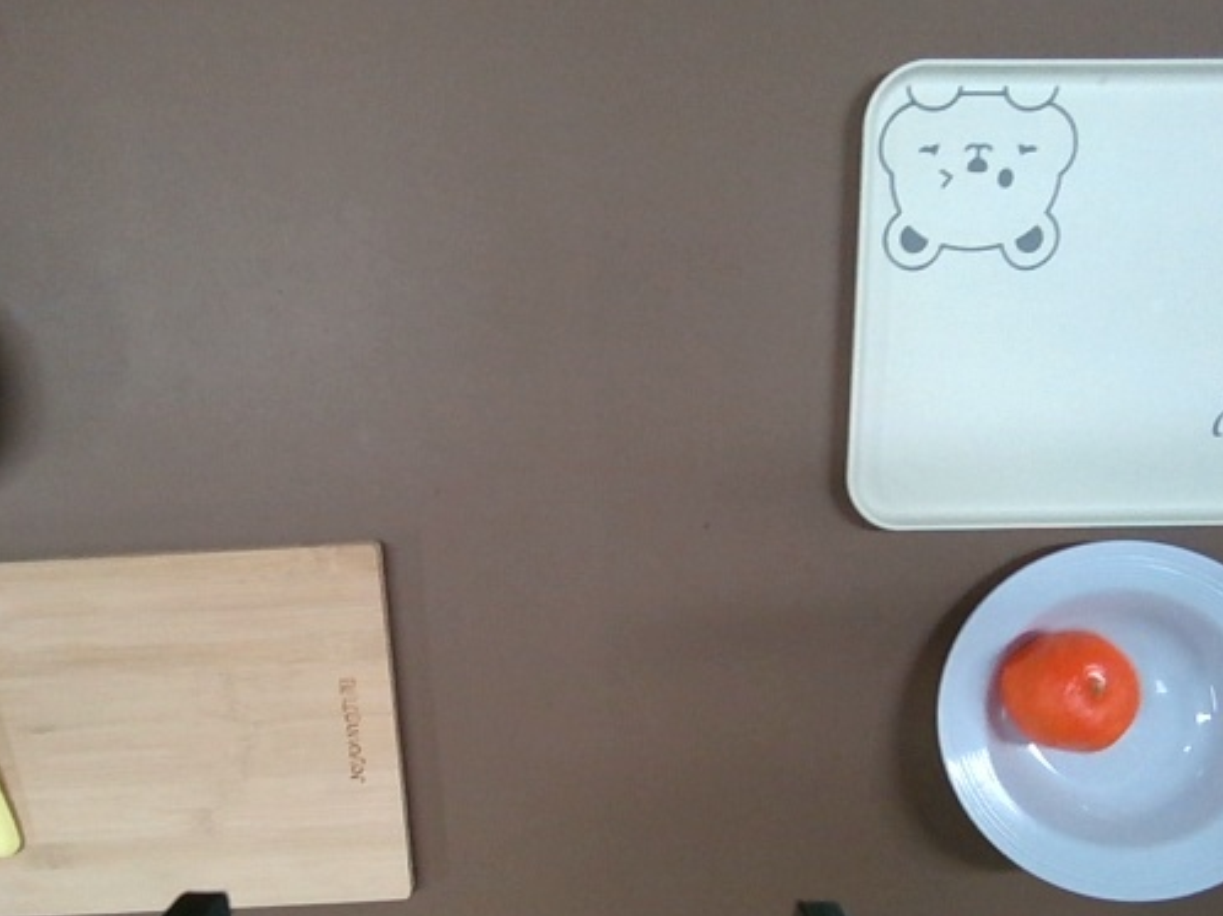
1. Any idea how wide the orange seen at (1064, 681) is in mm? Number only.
81
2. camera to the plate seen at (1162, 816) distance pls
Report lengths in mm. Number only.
632
